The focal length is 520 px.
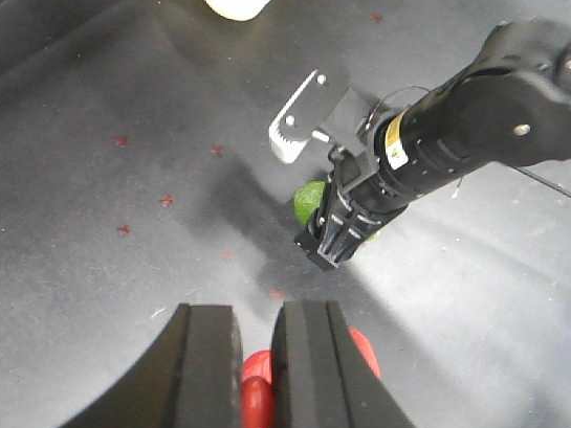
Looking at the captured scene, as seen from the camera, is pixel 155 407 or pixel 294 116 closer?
pixel 155 407

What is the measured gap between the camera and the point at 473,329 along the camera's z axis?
501 millimetres

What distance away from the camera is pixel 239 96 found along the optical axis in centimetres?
54.0

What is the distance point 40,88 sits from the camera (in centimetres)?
50.9

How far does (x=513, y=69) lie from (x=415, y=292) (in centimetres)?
28.7

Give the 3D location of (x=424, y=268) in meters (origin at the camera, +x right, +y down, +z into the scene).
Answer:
(0.135, 0.053, 0.513)

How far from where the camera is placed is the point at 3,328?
437mm

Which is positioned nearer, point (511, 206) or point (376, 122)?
point (376, 122)

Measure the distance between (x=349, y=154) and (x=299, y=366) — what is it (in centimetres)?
29.8

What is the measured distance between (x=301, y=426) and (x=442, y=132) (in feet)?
0.852

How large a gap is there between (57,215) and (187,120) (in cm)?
15.6

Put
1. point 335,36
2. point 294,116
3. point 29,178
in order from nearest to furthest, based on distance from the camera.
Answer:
1. point 294,116
2. point 29,178
3. point 335,36

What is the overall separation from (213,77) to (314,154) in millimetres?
136

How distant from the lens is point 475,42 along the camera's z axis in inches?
23.84

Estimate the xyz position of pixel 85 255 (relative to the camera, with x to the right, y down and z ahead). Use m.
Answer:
(-0.183, 0.038, 0.465)

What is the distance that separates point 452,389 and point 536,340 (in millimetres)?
99

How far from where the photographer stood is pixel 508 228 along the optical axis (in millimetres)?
539

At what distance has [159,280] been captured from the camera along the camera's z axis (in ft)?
1.540

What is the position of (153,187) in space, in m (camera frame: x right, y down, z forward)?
(-0.129, -0.026, 0.495)

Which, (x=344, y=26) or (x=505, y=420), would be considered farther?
(x=344, y=26)

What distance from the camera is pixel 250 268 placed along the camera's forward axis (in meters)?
0.486

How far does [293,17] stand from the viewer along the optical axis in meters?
0.581

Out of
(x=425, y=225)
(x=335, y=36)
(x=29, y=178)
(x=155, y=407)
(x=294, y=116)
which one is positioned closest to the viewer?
(x=155, y=407)
